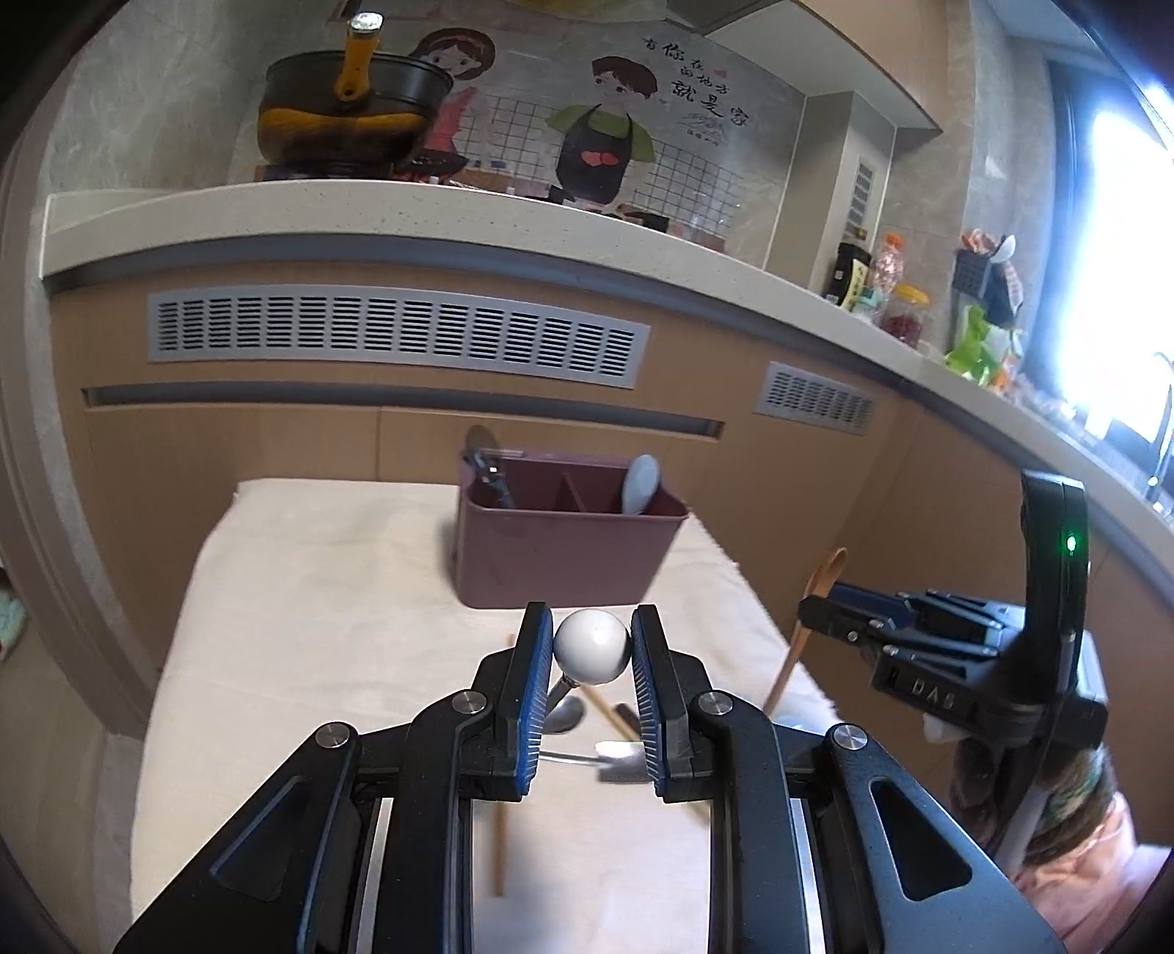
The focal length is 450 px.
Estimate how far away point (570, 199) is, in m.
0.854
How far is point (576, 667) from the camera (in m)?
0.112
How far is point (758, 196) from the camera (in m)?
0.951
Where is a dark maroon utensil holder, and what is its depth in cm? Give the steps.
Position in the image: (569, 548)
Endpoints: (456, 529), (677, 529)
Span in the image = 677 - 456 = 221 px
Physical span ≈ 17.9 cm
Depth = focal length × physical span / span in the image = 450 × 17.9 / 221 = 36.4 cm
